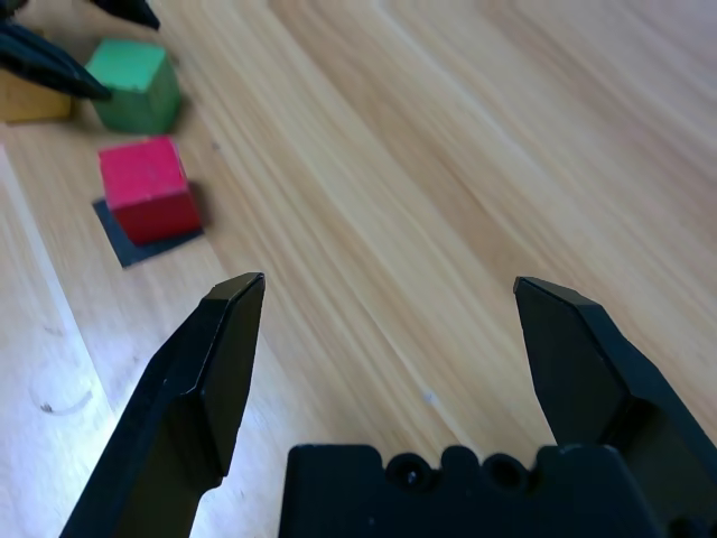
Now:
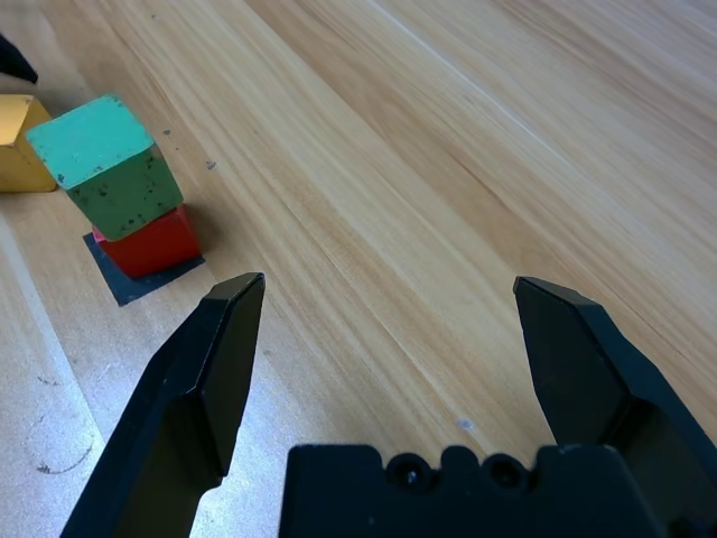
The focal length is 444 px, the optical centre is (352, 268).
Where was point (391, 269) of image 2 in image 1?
[375, 256]
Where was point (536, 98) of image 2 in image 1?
[520, 113]
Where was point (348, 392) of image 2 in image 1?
[328, 362]
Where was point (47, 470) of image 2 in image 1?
[49, 409]
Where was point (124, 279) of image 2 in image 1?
[128, 244]
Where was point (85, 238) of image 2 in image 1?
[94, 204]
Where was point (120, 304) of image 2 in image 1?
[123, 266]
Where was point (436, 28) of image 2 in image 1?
[435, 38]
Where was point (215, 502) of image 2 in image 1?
hidden
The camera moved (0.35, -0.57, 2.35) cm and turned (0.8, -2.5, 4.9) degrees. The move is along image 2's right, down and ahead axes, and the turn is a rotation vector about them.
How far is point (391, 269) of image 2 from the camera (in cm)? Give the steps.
Match in image 1: (375, 256)
Lens distortion: small
With the camera's turn undone = (375, 256) rotated by (-0.8, 2.5, -4.9) degrees = (394, 259)
Parallax in y = 259 - 269 = -10 px
Pixels from centre = 259 - 268 = -9 px
Depth = (focal length × move down - pixels from centre × move ahead) / parallax = (444 × (-0.57) - (-9) × 2.35) / (-10) = (-253.08 - (-21.15)) / (-10) = -231.93 / (-10) = 23.2 cm
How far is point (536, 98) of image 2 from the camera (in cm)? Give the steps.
Match in image 1: (520, 113)
Lens distortion: small
With the camera's turn undone = (520, 113) rotated by (-0.8, 2.5, -4.9) degrees = (528, 103)
Parallax in x = 528 - 536 = -8 px, too small to triangulate
Depth by eye ≈ 29.9 cm
